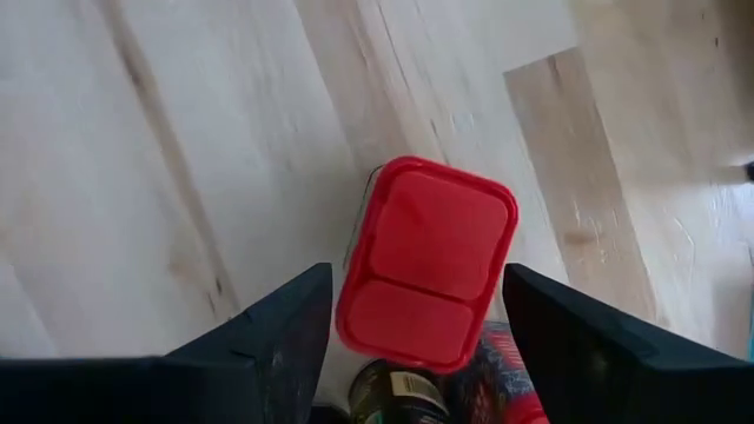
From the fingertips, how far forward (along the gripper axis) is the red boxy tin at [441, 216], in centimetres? Looks like 1.5 centimetres.
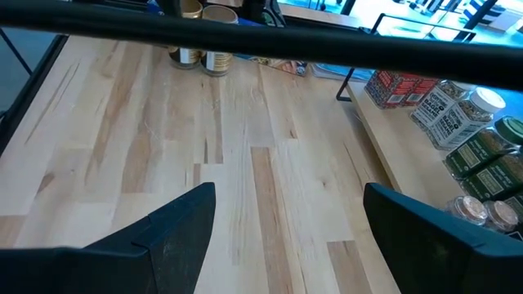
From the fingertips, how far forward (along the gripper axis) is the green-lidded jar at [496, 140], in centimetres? Looks like 25.4 centimetres.
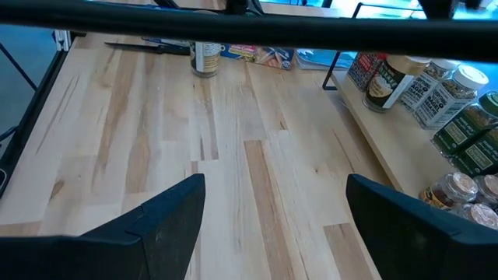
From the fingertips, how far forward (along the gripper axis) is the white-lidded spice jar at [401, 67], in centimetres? Looks like 31.6 centimetres.
